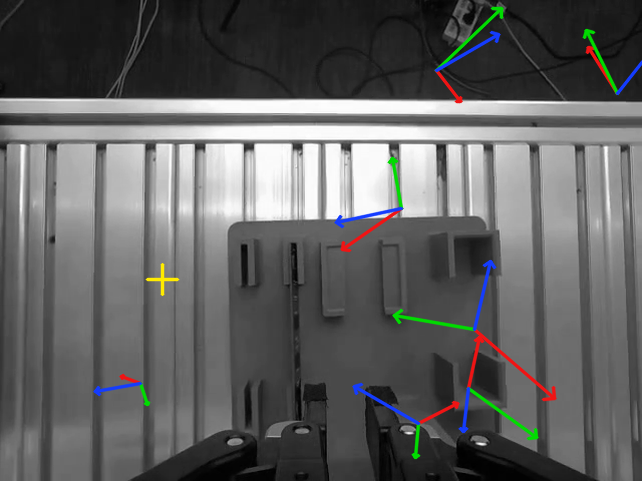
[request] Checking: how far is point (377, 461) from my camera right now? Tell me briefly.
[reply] It's about 0.12 m away.
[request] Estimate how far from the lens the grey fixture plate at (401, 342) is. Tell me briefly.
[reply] Maybe 0.31 m.
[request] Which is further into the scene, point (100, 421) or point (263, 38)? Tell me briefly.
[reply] Point (263, 38) is the farther one.
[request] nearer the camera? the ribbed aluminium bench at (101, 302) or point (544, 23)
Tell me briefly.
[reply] The ribbed aluminium bench at (101, 302) is the nearer one.
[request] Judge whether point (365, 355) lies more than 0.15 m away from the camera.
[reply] Yep
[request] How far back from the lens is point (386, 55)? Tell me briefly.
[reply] Looks like 1.16 m.
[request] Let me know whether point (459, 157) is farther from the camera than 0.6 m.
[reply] Nope
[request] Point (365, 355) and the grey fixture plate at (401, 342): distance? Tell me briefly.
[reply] Best guess: 0.03 m.
